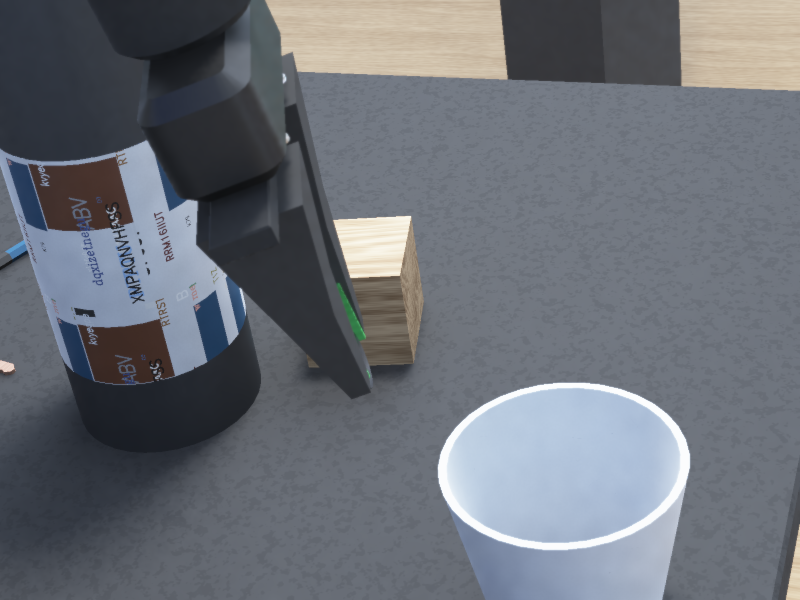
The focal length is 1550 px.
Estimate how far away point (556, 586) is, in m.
0.535
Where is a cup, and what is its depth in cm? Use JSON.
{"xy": [567, 493], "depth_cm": 60.9}
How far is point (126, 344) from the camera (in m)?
0.677
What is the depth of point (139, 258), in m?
0.654
